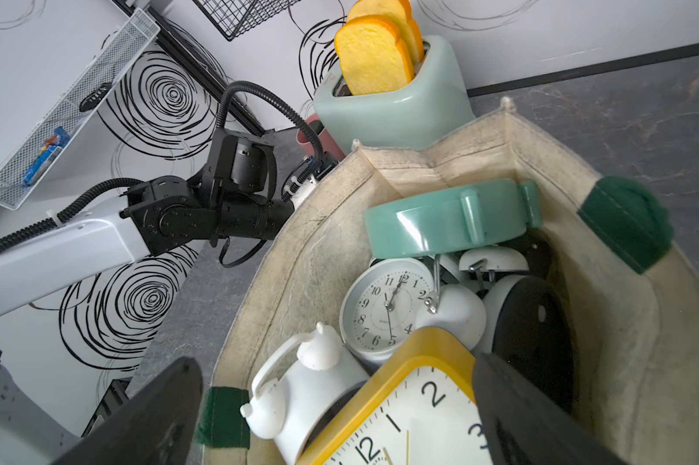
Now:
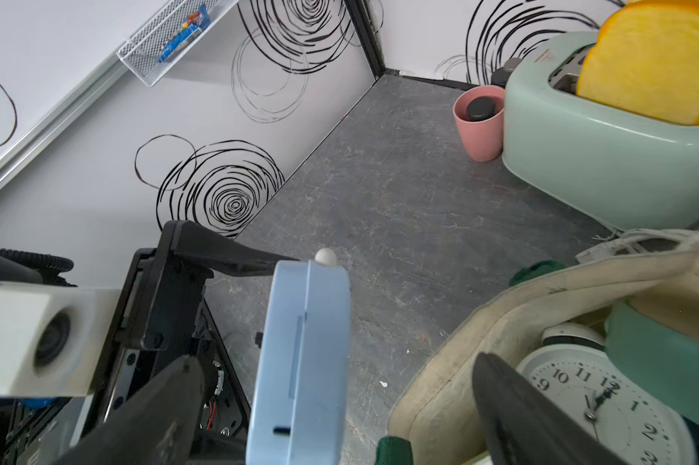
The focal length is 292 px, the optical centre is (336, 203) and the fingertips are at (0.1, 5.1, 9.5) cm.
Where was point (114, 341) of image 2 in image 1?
out of view
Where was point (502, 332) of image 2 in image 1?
[314, 273]
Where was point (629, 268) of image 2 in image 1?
[342, 181]
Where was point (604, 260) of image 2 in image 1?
[321, 182]
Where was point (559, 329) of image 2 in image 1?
[371, 257]
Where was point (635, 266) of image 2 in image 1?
[343, 178]
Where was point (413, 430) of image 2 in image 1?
[251, 380]
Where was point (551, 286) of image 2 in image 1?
[313, 218]
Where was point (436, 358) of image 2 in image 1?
[246, 308]
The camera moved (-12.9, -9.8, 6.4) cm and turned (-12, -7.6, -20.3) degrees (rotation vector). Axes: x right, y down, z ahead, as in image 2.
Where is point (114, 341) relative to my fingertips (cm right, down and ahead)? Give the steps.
In image 1: out of view, so can't triangulate
Depth by eye ≈ 16.1 cm
Right of the camera ≈ -12.3 cm
Down from the camera ≈ 7.1 cm
From the fingertips = (right, down, depth) − fingertips = (-12.3, 7.1, 16.1) − (0.1, 5.1, 9.5) = (-12.4, 2.0, 6.6) cm
Between the fingers? no
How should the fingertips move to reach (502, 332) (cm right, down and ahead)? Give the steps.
In image 1: (314, 273)
Lens distortion: small
Corrected for the turn = (314, 273) rotated by (12, 7.6, 20.3) degrees = (341, 207)
Shift in x = 341 − 502 = -161 px
Pixels from centre = 341 − 336 = 5 px
Depth = (focal length × move right − pixels from centre × move ahead) ÷ shift = (292 × (-12.9) − 5 × 6.4) ÷ (-161) = (-3766.8 − 32) ÷ (-161) = -3798.8 ÷ (-161) = 23.6 cm
Right of the camera ≈ 13.5 cm
Down from the camera ≈ 9.7 cm
From the fingertips = (right, down, depth) − fingertips = (13.5, 9.7, 23.6) − (0.1, 5.1, 9.5) = (13.4, 4.6, 14.1) cm
Between the fingers? no
